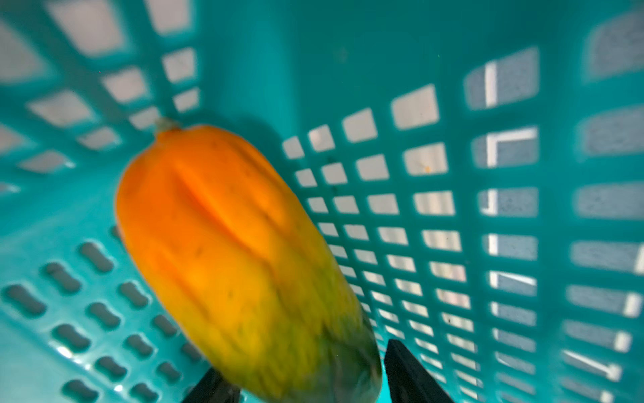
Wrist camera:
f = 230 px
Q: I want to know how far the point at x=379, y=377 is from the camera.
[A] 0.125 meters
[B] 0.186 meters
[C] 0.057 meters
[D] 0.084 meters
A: D
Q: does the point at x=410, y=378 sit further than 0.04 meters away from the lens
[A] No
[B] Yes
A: B
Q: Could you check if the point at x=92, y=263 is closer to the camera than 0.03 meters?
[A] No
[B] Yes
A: A
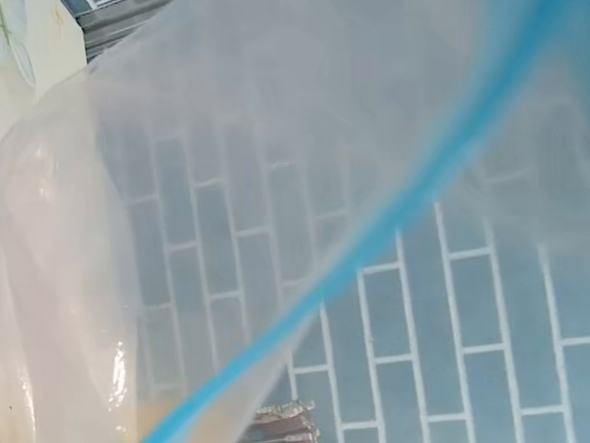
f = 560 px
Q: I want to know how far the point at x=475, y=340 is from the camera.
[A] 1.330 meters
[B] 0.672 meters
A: B
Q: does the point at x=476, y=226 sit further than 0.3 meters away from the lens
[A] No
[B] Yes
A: B
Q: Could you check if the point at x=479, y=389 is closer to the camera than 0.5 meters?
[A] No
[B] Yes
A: A
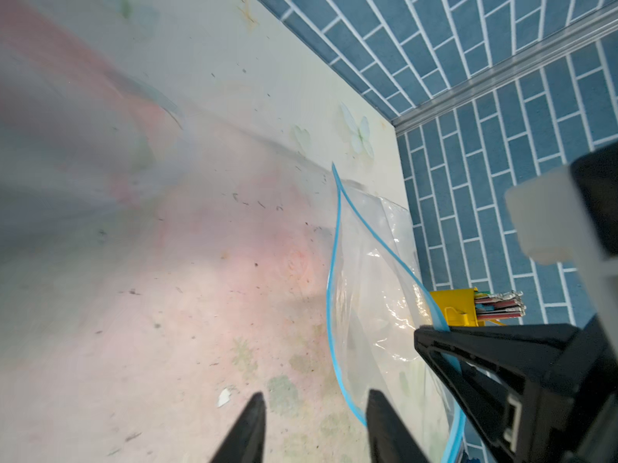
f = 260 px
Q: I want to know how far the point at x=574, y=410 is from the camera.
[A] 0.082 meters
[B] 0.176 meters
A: A
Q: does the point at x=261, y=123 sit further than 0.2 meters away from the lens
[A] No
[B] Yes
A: B
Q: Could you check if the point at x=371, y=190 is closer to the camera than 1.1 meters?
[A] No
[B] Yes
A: B
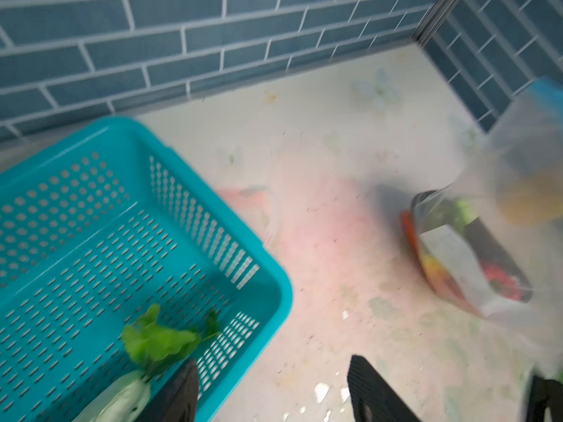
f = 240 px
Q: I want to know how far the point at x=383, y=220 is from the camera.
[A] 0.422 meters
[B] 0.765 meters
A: A
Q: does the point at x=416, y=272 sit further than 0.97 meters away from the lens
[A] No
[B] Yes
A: A
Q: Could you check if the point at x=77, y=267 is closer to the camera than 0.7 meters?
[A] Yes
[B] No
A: A
